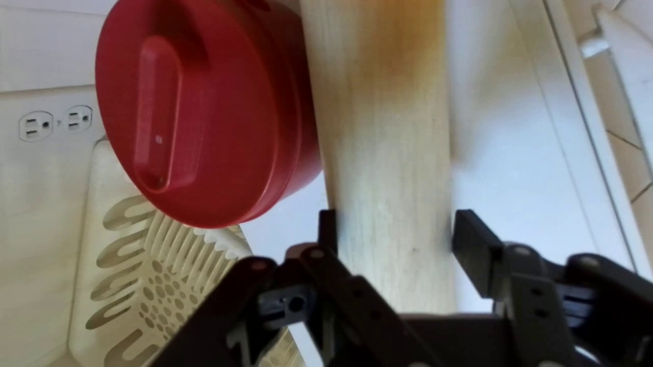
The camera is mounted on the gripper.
From the viewpoint of this photo, the container at pixel [219, 111] is 16.6cm away.
The point at [209, 310] and the container at pixel [219, 111] sit about 9.7cm from each other.
When the point at [578, 208] and the point at [122, 128] are compared by distance to the camera, the closer is the point at [578, 208].
